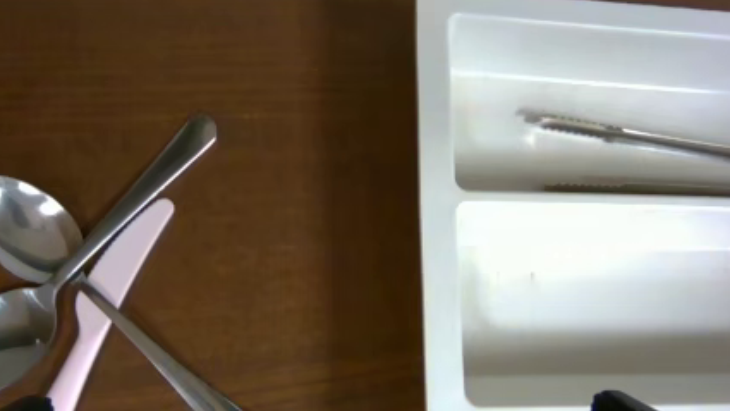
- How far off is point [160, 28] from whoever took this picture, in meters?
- I'd estimate 0.325 meters.
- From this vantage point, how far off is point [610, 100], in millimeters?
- 363 millimeters, roughly.
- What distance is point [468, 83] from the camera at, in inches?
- Depth: 13.7 inches.
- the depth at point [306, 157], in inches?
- About 12.6 inches from the camera.
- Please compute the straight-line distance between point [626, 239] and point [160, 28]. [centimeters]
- 29.7 centimeters or so.
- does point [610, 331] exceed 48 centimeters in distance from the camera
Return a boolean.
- False
